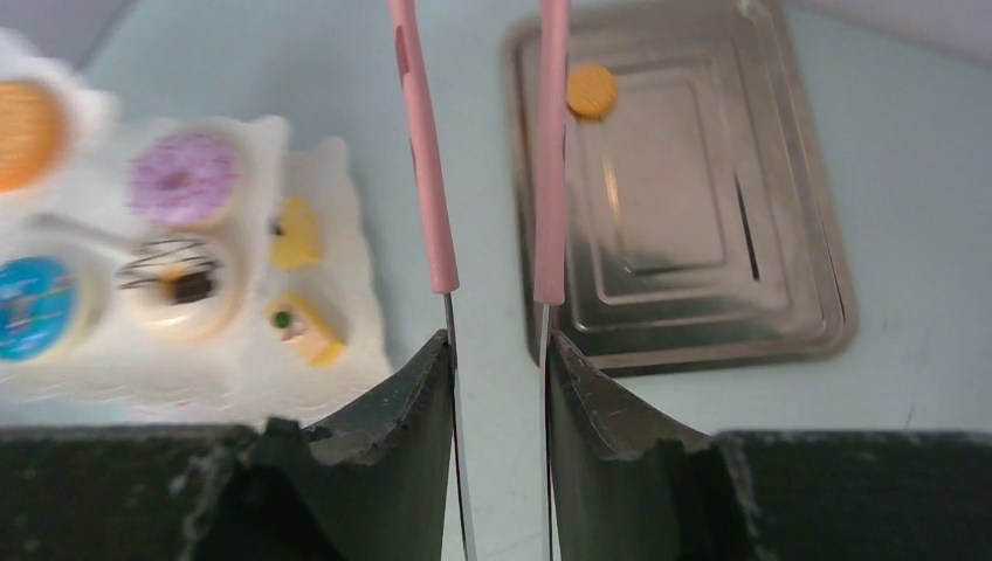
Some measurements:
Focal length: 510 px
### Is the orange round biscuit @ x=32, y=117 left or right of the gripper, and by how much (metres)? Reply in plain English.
The left/right displacement of the orange round biscuit @ x=32, y=117 relative to the tool tip is 0.194 metres to the left.

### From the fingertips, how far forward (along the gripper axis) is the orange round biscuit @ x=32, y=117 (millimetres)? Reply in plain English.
The forward distance from the fingertips along the approach axis to the orange round biscuit @ x=32, y=117 is 104 millimetres.

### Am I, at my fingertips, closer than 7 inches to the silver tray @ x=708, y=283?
No

